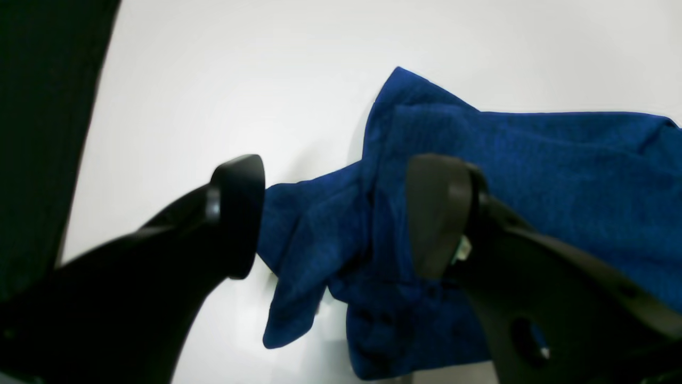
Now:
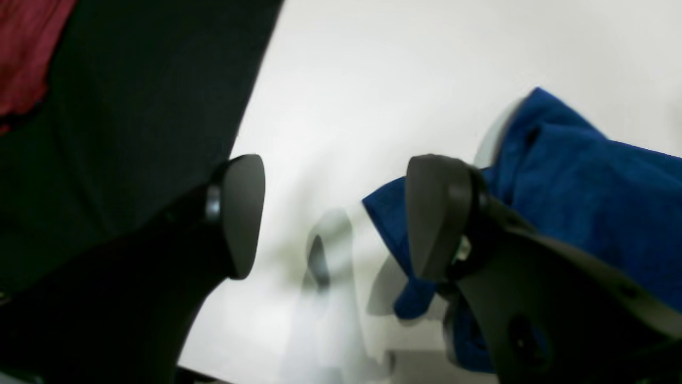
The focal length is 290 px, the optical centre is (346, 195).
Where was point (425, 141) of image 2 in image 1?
[292, 142]
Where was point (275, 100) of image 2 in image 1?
[119, 122]
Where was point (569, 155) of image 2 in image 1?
[429, 135]
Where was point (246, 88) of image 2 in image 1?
[84, 114]
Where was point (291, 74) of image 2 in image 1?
[134, 91]
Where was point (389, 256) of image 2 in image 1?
[267, 274]
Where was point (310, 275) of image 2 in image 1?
hidden
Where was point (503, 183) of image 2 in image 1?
[367, 176]
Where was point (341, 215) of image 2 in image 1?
hidden
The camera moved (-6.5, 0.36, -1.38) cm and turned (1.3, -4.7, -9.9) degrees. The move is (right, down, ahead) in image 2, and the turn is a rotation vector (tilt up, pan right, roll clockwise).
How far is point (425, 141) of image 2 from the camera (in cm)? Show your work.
Match in image 1: (292, 142)
Lens distortion: small
With the camera's turn undone = (292, 142) rotated by (-1.3, 4.7, 9.9) degrees = (326, 143)
Parallax in x = 326 − 425 = -99 px
Pixels from centre = 326 − 346 = -20 px
Depth = (focal length × move right − pixels from centre × move ahead) ÷ parallax = (290 × (-6.5) − (-20) × (-1.38)) ÷ (-99) = (-1885 − 27.6) ÷ (-99) = -1912.6 ÷ (-99) = 19.3 cm
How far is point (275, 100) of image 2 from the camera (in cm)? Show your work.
Match in image 1: (119, 122)
Lens distortion: small
With the camera's turn undone = (119, 122) rotated by (-1.3, 4.7, 9.9) degrees = (170, 99)
Parallax in x = 170 − 275 = -105 px
Pixels from centre = 170 − 346 = -176 px
Depth = (focal length × move right − pixels from centre × move ahead) ÷ parallax = (290 × (-6.5) − (-176) × (-1.38)) ÷ (-105) = (-1885 − 242.88) ÷ (-105) = -2127.88 ÷ (-105) = 20.3 cm
